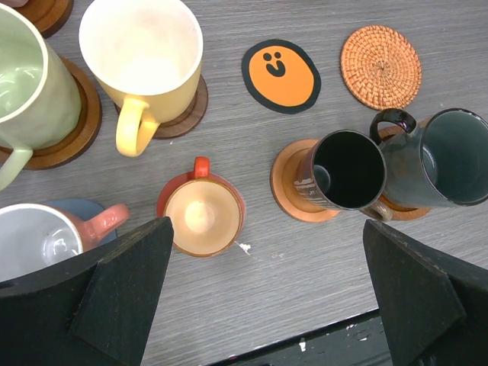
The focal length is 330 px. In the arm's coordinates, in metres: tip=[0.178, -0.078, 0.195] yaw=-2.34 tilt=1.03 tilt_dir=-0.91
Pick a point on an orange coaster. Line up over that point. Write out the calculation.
Orange coaster: at (298, 209)
Where the gripper would land: (231, 227)
Gap right in the picture: about 0.075 m
Gap up in the picture: about 0.020 m
Picture right, in the arm's axes = (cos(yaw), sin(yaw)) = (cos(-2.34), sin(-2.34)) = (-0.696, -0.718)
Picture up, in the arm's axes = (-sin(yaw), cos(yaw)) = (0.718, -0.696)
Move = gap right * picture right + gap up * picture up = 0.075 * (-0.696, -0.718) + 0.020 * (0.718, -0.696) = (-0.038, -0.068) m
New position = tip + move = (0.178, -0.078) + (-0.038, -0.068) = (0.140, -0.146) m
Distance to move = sqrt((-0.038)^2 + (-0.068)^2) = 0.078 m
Already lined up (within 0.02 m)? 0.078 >= 0.02, so no
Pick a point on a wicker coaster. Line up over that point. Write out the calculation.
Wicker coaster: at (379, 59)
Where the gripper would land: (231, 227)
Gap right in the picture: about 0.178 m
Gap up in the picture: about 0.200 m
Picture right, in the arm's axes = (cos(yaw), sin(yaw)) = (cos(-2.34), sin(-2.34)) = (-0.696, -0.718)
Picture up, in the arm's axes = (-sin(yaw), cos(yaw)) = (0.718, -0.696)
Move = gap right * picture right + gap up * picture up = 0.178 * (-0.696, -0.718) + 0.200 * (0.718, -0.696) = (0.020, -0.267) m
New position = tip + move = (0.178, -0.078) + (0.020, -0.267) = (0.198, -0.345) m
Distance to move = sqrt(0.020^2 + (-0.267)^2) = 0.268 m
Already lined up (within 0.02 m)? 0.268 >= 0.02, so no
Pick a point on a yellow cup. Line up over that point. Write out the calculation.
Yellow cup: at (141, 38)
Where the gripper would land: (231, 227)
Gap right in the picture: about -0.077 m
Gap up in the picture: about 0.149 m
Picture right, in the arm's axes = (cos(yaw), sin(yaw)) = (cos(-2.34), sin(-2.34)) = (-0.696, -0.718)
Picture up, in the arm's axes = (-sin(yaw), cos(yaw)) = (0.718, -0.696)
Move = gap right * picture right + gap up * picture up = -0.077 * (-0.696, -0.718) + 0.149 * (0.718, -0.696) = (0.161, -0.048) m
New position = tip + move = (0.178, -0.078) + (0.161, -0.048) = (0.339, -0.126) m
Distance to move = sqrt(0.161^2 + (-0.048)^2) = 0.168 m
Already lined up (within 0.02 m)? 0.168 >= 0.02, so no
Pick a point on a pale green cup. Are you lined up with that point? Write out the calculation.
Pale green cup: at (13, 89)
Where the gripper would land: (231, 227)
Gap right in the picture: about -0.187 m
Gap up in the picture: about 0.117 m
Picture right, in the arm's axes = (cos(yaw), sin(yaw)) = (cos(-2.34), sin(-2.34)) = (-0.696, -0.718)
Picture up, in the arm's axes = (-sin(yaw), cos(yaw)) = (0.718, -0.696)
Move = gap right * picture right + gap up * picture up = -0.187 * (-0.696, -0.718) + 0.117 * (0.718, -0.696) = (0.214, 0.053) m
New position = tip + move = (0.178, -0.078) + (0.214, 0.053) = (0.392, -0.025) m
Distance to move = sqrt(0.214^2 + 0.053^2) = 0.220 m
Lined up (within 0.02 m)? 0.220 >= 0.02, so no
